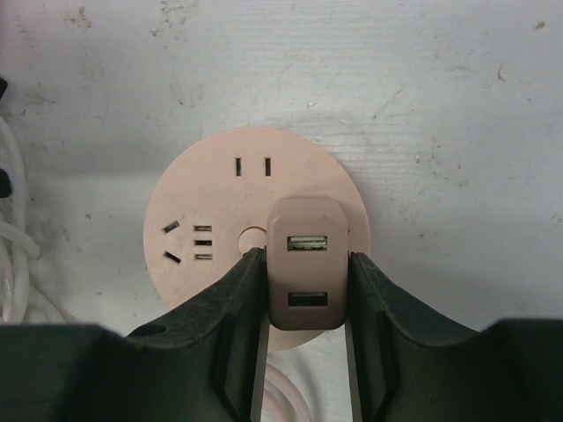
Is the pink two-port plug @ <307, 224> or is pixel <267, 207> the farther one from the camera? pixel <267, 207>
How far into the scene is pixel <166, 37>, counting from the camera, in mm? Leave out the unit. 238
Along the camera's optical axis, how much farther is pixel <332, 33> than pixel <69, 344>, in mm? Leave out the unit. 173
